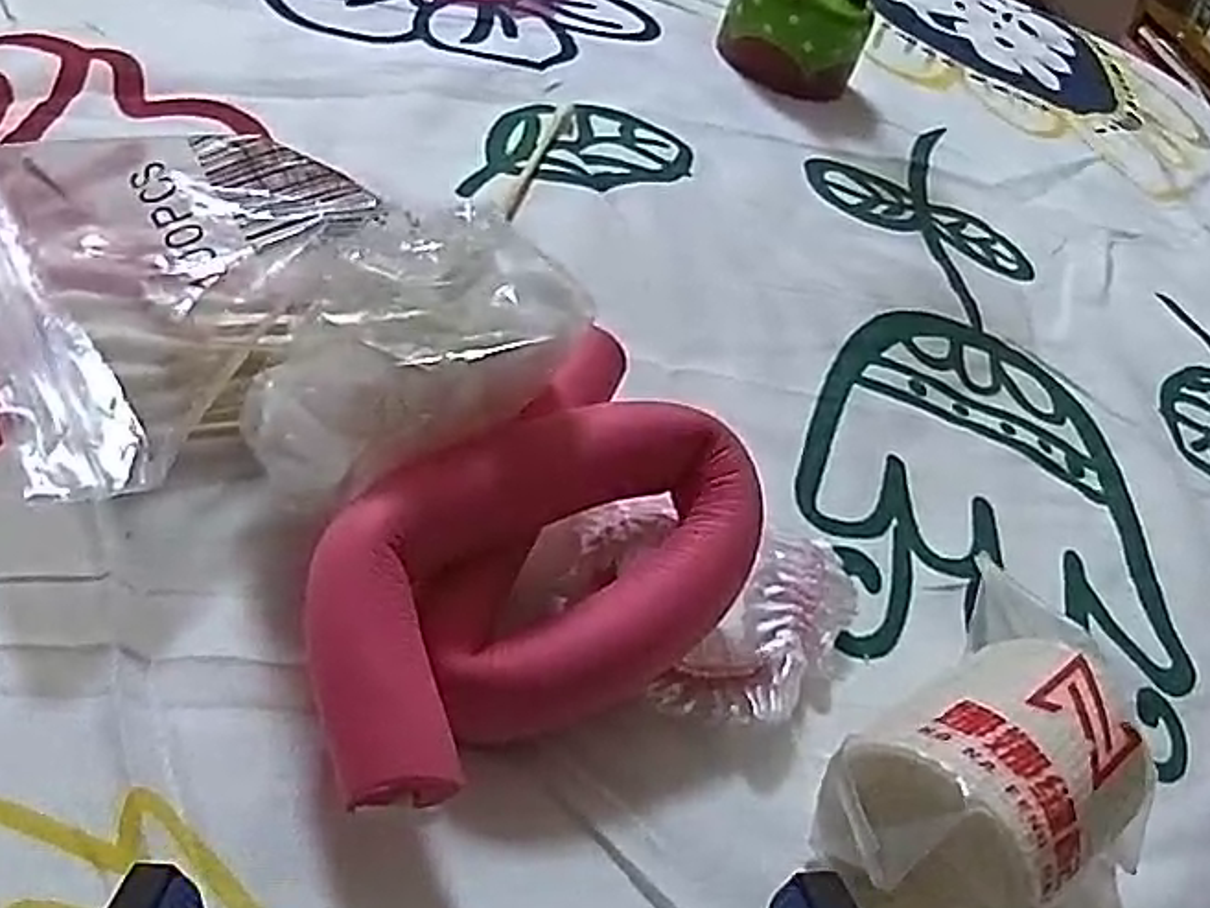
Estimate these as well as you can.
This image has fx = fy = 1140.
the pink foam tube near [398, 702] physical width: 4.0 centimeters
distance camera to the pink foam tube near [398, 702]: 13.7 centimeters
